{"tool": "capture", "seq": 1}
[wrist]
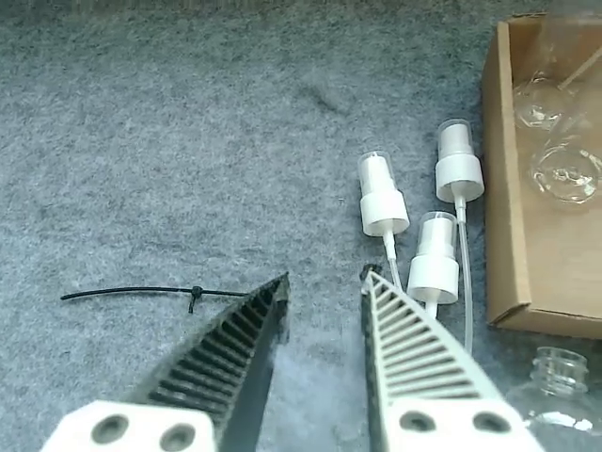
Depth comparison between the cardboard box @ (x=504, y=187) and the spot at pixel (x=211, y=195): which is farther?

The spot at pixel (x=211, y=195)

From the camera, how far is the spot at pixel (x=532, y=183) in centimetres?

22.4 cm

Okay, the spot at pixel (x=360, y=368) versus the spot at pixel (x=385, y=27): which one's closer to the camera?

The spot at pixel (x=360, y=368)

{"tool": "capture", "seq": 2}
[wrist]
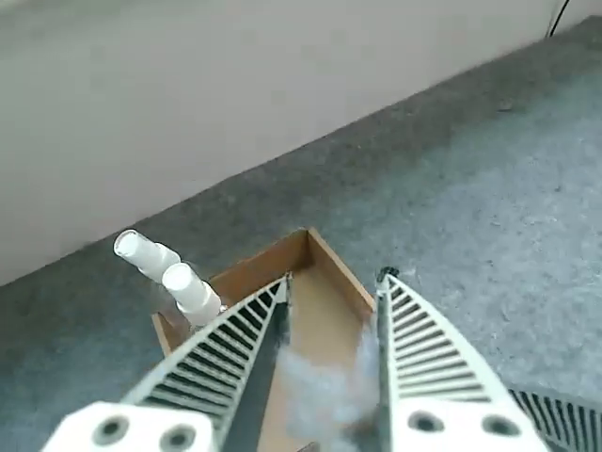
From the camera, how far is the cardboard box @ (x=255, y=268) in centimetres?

37.5 cm

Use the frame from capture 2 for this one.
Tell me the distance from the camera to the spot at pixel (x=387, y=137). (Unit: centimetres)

50.8 cm

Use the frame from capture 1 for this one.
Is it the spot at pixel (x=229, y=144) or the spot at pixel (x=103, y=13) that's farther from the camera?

The spot at pixel (x=103, y=13)

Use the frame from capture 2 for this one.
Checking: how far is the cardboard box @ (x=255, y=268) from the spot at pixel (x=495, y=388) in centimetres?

30.2 cm

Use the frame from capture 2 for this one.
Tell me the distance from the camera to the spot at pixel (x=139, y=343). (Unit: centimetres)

37.7 cm

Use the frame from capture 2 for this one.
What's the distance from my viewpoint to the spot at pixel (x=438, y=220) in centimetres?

41.2 cm

